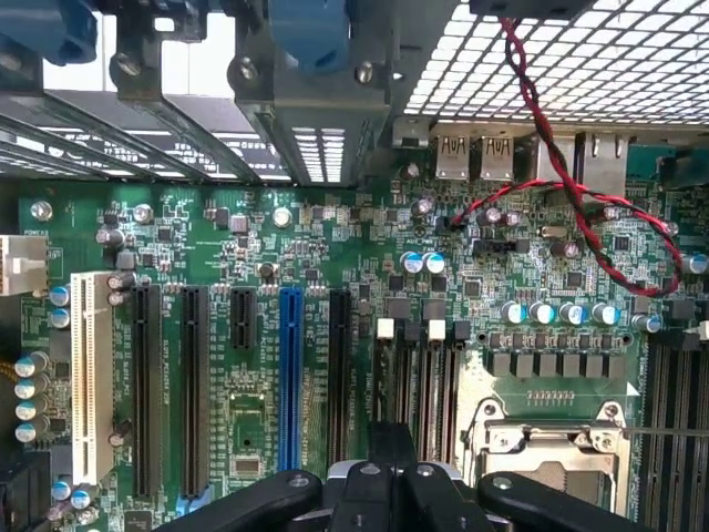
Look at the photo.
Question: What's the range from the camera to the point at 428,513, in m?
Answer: 0.083 metres

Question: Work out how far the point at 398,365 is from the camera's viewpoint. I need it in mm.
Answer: 189 millimetres

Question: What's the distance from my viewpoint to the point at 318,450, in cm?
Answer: 19.2 centimetres

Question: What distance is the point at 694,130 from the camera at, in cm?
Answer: 15.6 centimetres

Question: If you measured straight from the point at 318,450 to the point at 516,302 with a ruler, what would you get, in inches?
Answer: 4.3 inches

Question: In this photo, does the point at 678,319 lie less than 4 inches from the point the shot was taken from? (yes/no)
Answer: no

